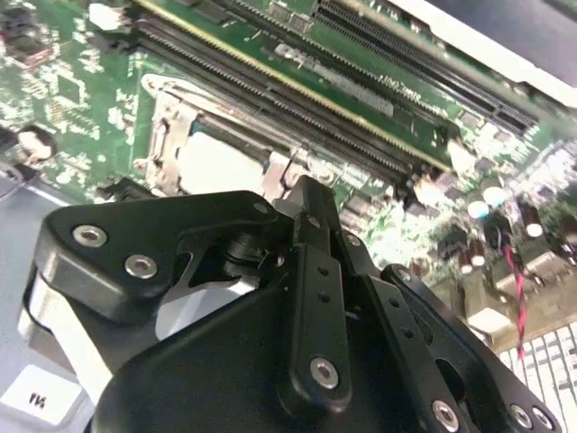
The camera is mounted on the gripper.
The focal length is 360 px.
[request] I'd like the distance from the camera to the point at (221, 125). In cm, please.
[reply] 17.3 centimeters
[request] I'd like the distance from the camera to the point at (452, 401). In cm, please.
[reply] 7.1 centimeters
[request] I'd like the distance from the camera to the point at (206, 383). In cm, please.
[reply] 6.1 centimeters
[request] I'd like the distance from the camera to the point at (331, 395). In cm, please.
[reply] 6.1 centimeters
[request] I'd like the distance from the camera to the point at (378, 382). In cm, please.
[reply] 7.7 centimeters
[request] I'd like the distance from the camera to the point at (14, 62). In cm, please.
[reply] 17.1 centimeters
